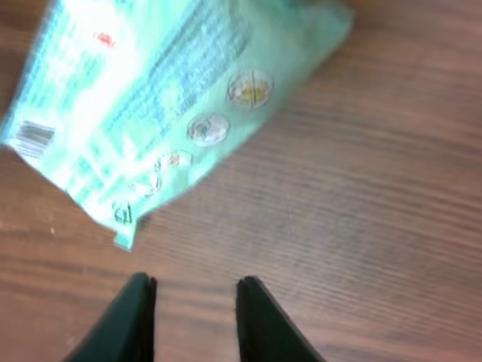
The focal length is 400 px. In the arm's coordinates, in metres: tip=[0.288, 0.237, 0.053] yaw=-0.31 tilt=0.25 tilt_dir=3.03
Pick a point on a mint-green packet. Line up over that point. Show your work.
Mint-green packet: pixel (180, 43)
Going straight down, the gripper lands at: (248, 166)
Error right in the picture ≈ -0.017 m
Error up in the picture ≈ 0.051 m
Picture right, in the arm's axes = (cos(yaw), sin(yaw)) = (cos(-0.31), sin(-0.31)) = (0.952, -0.305)
Picture up, in the arm's axes = (-sin(yaw), cos(yaw)) = (0.305, 0.952)
Move = error right · picture right + error up · picture up = -0.017 · (0.952, -0.305) + 0.051 · (0.305, 0.952) = (-0.001, 0.054) m
Target = tip + move = (0.288, 0.237) + (-0.001, 0.054) = (0.287, 0.291) m
Length of the move = √((-0.001)² + 0.054²) = 0.054 m
Lined up before the move (within 0.02 m)? 0.054 ≥ 0.02, so no
